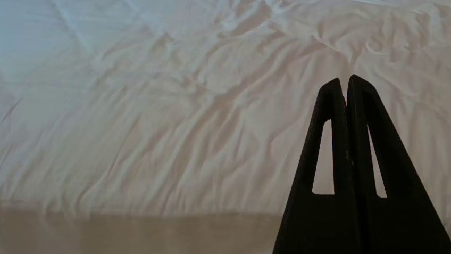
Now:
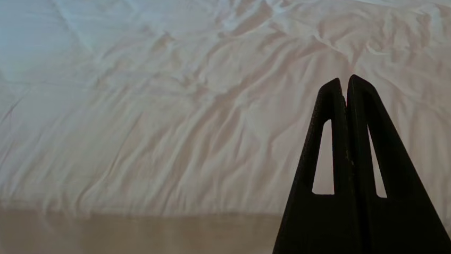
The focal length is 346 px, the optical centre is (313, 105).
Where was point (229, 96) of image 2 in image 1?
[228, 96]
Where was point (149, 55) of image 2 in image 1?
[149, 55]
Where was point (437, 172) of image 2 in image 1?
[437, 171]
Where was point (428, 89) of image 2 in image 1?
[428, 89]
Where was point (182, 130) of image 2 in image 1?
[182, 130]
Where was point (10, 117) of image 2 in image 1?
[9, 118]
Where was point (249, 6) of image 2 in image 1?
[249, 6]
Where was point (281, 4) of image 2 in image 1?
[280, 4]
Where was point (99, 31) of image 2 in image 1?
[99, 32]
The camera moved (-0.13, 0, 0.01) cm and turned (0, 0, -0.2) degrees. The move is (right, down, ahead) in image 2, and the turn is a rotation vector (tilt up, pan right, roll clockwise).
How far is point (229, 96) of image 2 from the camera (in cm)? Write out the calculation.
Same point in image 1: (228, 96)
Lens distortion: small
With the camera's turn undone = (228, 96) rotated by (0, 0, 0.2) degrees = (228, 96)
Shift in x = 228 - 229 = -1 px, too small to triangulate
Depth ~ 48.4 cm
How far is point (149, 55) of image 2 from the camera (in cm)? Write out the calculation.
Same point in image 1: (149, 55)
Lens distortion: small
With the camera's turn undone = (149, 55) rotated by (0, 0, 0.2) degrees = (149, 54)
Shift in y = 54 - 55 = -1 px, too small to triangulate
Depth ~ 54.3 cm
